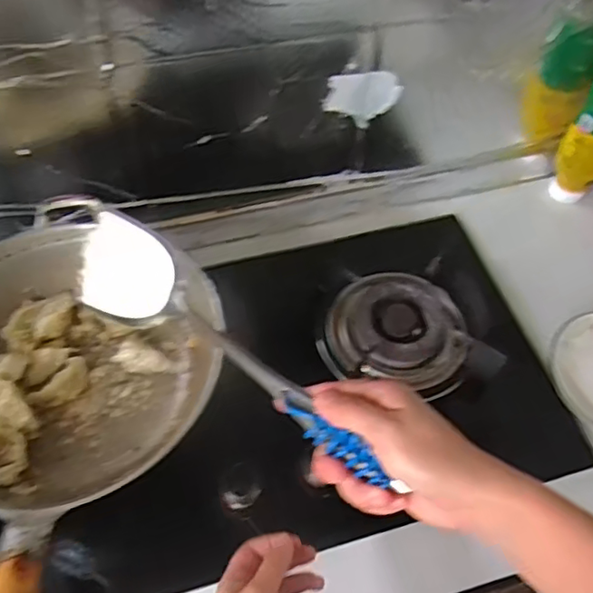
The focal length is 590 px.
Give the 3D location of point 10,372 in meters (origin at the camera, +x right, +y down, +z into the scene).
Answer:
(-0.300, 0.080, 0.618)

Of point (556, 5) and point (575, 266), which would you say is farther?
point (575, 266)

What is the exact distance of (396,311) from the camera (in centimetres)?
75.7

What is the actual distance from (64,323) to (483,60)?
615 mm

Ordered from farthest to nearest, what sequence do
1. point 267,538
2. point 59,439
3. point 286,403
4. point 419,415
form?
point 59,439 > point 267,538 > point 286,403 > point 419,415

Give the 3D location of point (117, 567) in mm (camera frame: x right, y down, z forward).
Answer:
(-218, 329, 710)

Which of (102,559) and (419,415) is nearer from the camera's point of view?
(419,415)

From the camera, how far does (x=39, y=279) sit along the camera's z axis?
684 millimetres

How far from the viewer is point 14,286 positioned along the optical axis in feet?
2.19

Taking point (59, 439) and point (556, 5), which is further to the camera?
point (556, 5)

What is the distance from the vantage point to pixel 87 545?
70.2 centimetres

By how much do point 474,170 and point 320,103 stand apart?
0.33 meters

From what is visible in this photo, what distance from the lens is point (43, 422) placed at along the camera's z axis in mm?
625

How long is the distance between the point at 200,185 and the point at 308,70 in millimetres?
213

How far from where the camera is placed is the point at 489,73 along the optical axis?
31.17 inches

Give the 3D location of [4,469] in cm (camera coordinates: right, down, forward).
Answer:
(-28.2, 16.7, 56.8)

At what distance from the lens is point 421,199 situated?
94.6 centimetres

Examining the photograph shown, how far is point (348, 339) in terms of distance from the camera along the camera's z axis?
0.75m

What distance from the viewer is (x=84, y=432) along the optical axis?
0.61m

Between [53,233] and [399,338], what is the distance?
43.0 centimetres

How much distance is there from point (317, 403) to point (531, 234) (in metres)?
0.62

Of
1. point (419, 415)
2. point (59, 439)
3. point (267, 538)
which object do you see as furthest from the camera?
point (59, 439)

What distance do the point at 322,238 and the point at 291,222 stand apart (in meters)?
0.05
